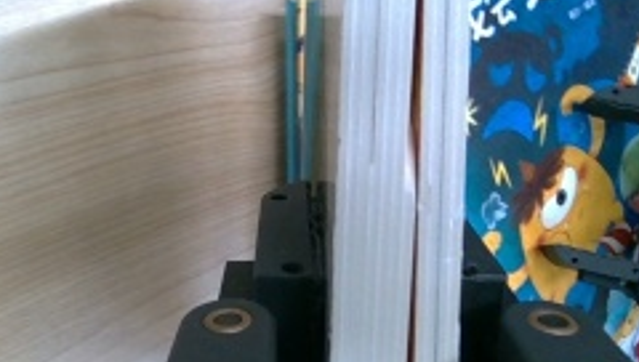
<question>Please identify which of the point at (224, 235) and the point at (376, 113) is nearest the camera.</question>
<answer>the point at (376, 113)</answer>
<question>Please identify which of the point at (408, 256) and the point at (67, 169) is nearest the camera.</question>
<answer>the point at (408, 256)</answer>
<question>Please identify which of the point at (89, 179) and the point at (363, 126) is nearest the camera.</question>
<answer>the point at (363, 126)</answer>
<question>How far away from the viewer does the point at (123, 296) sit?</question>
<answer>around 203 mm</answer>
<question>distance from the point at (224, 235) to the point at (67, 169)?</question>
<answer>around 63 mm</answer>
